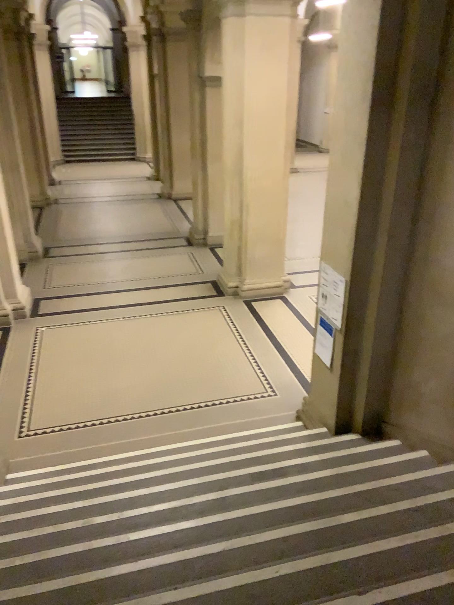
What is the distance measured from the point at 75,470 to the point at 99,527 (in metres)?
1.25

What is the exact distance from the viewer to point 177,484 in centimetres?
352

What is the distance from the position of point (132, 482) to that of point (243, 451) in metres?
0.96

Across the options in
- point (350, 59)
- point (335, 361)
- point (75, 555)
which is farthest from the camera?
point (335, 361)

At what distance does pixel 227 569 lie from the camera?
2.27 m

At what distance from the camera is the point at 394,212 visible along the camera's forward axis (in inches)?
138

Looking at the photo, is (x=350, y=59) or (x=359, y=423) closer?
(x=350, y=59)

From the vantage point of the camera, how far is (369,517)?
266 cm

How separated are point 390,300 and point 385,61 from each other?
1.65 meters

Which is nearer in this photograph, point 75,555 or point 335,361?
point 75,555

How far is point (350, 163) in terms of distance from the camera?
3650mm

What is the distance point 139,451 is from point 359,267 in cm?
252

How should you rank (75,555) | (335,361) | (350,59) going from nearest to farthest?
(75,555) → (350,59) → (335,361)

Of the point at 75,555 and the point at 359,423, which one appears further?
the point at 359,423

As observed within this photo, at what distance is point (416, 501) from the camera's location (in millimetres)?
2809

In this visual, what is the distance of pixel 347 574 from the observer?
84.8 inches

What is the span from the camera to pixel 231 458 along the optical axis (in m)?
3.98

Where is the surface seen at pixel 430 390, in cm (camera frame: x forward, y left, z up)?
(344, -141, -65)

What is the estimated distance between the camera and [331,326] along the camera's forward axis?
13.6 feet

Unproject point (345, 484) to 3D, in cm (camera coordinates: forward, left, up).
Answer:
(316, -76, -120)

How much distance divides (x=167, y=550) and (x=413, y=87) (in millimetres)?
3074

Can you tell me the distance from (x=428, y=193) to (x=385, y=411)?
1798mm

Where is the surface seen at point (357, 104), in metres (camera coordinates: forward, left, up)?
(3.48, -0.91, 1.34)
